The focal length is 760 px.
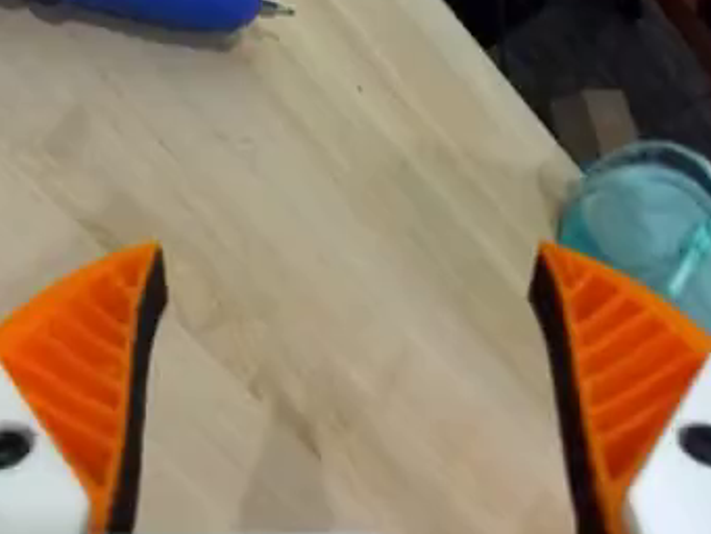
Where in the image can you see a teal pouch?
[697, 272]

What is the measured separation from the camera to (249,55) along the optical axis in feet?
0.878

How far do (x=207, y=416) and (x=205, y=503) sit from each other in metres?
0.031

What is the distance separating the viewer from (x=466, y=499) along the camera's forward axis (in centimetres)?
37.5

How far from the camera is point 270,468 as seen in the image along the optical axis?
0.287 metres

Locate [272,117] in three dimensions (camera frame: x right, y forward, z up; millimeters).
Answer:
(-30, 276, 54)

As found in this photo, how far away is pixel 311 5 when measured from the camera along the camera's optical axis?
285 millimetres

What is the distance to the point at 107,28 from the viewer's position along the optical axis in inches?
9.05

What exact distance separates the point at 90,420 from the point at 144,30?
15.3 centimetres

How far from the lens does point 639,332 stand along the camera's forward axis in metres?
0.148

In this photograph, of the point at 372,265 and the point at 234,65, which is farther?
the point at 372,265

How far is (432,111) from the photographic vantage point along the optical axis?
13.33 inches

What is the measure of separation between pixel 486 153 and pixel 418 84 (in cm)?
5.9

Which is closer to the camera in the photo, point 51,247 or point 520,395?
point 51,247

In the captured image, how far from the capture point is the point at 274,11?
26.8 centimetres

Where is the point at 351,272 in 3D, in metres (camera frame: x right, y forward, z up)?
(-0.002, 0.310, -0.002)

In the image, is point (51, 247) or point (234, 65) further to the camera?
point (234, 65)

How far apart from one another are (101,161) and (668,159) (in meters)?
0.302
